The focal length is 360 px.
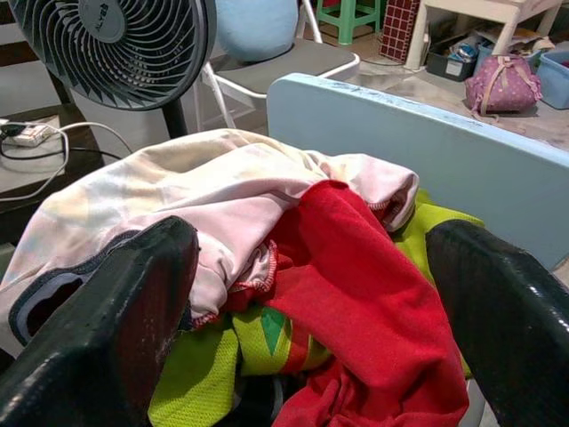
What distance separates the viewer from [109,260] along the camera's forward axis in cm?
7.5

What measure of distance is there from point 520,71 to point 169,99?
1.52m

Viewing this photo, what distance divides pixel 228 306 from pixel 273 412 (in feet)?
0.23

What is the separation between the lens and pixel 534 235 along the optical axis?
34.6 cm

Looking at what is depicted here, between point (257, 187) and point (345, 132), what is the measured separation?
0.672 ft

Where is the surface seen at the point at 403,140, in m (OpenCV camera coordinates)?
(0.127, -0.075, 0.386)

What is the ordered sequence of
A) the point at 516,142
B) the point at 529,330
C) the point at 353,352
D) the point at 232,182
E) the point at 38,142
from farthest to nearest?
the point at 38,142 > the point at 516,142 > the point at 232,182 > the point at 353,352 > the point at 529,330

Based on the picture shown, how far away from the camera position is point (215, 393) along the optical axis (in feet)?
0.66

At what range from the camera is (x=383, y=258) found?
235 mm

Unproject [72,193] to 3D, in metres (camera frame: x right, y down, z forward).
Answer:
(-0.165, -0.013, 0.277)

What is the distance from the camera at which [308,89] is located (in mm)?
435

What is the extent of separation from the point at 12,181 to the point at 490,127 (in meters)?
0.81

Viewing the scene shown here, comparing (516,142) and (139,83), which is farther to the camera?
(139,83)

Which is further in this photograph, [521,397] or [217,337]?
[217,337]

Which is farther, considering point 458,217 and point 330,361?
point 458,217

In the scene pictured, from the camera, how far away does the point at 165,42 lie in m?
0.50

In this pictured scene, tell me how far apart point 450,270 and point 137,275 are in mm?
75

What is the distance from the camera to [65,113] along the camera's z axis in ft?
2.85

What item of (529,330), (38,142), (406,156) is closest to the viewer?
(529,330)

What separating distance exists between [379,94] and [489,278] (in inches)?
14.06

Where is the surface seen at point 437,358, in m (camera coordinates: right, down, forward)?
(0.085, 0.082, 0.198)

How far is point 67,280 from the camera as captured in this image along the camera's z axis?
210mm

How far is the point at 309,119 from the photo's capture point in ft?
1.49
